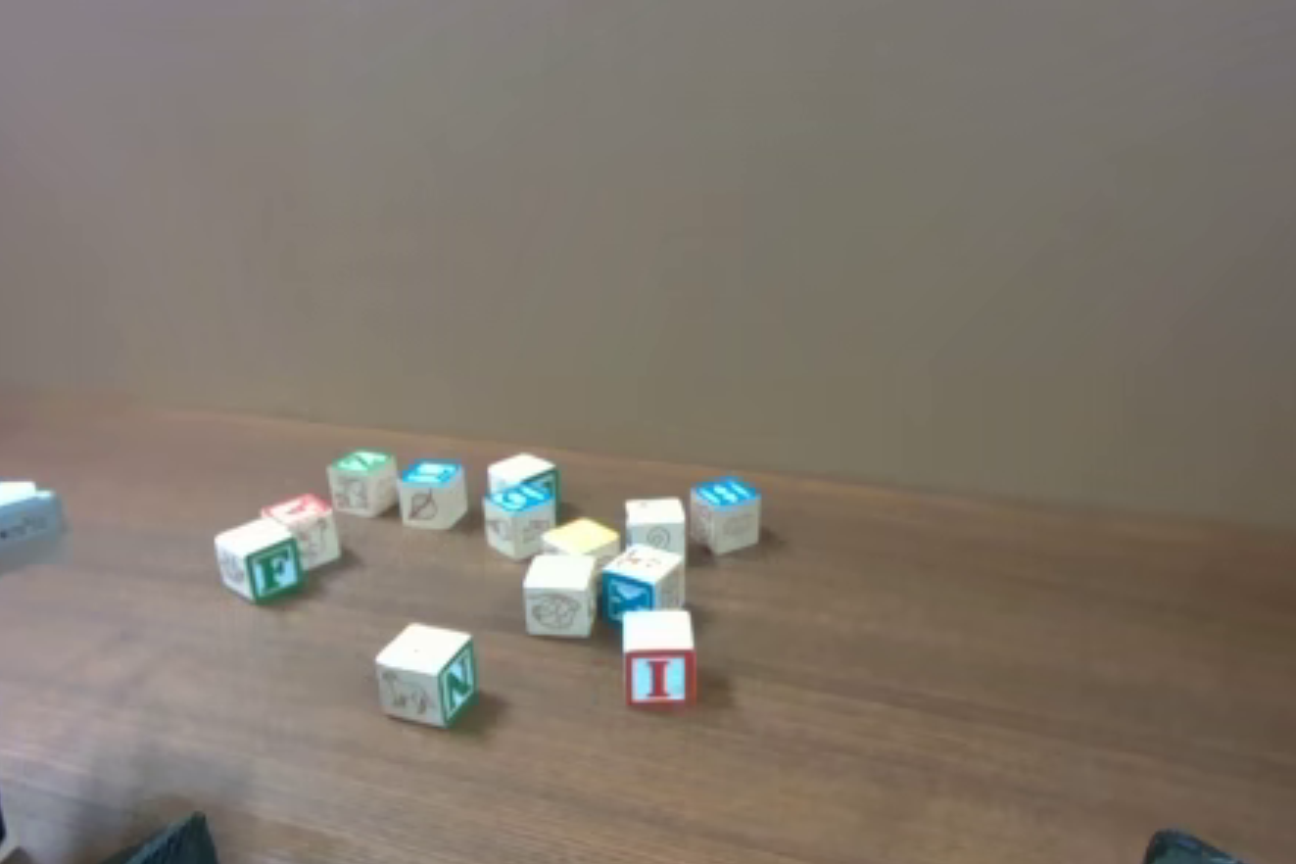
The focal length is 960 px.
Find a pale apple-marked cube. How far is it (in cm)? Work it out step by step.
Location: (257, 548)
Opposite edges: (248, 523), (273, 598)
Span in pixels = √((273 − 248)² + (598 − 523)²) = 79 px
True span ≈ 4.2 cm
Distance = focal length × true span ÷ span in pixels = 960 × 4.2 ÷ 79 = 51.0 cm
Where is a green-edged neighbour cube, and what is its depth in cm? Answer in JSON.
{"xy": [524, 468], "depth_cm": 57.0}
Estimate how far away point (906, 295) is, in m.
0.57
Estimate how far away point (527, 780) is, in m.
0.37
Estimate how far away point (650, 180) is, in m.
0.58
